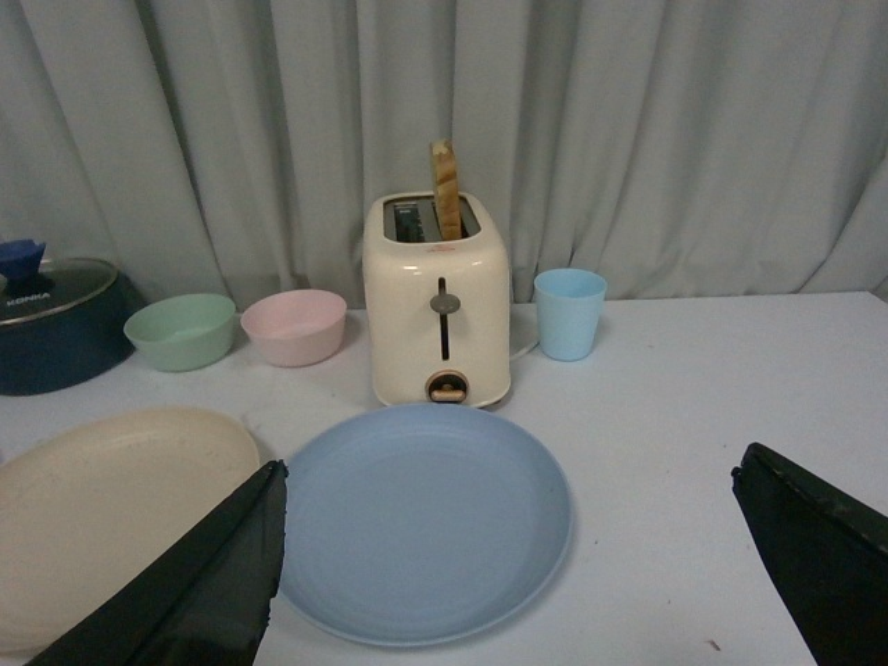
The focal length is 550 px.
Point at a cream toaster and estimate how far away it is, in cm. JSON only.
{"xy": [436, 292], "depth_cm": 46.1}
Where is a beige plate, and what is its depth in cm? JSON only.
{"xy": [108, 493], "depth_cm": 45.3}
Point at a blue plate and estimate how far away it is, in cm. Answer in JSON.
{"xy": [430, 519], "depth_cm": 42.1}
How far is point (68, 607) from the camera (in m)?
0.36
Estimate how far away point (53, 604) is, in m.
0.37
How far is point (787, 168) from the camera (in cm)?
63.5
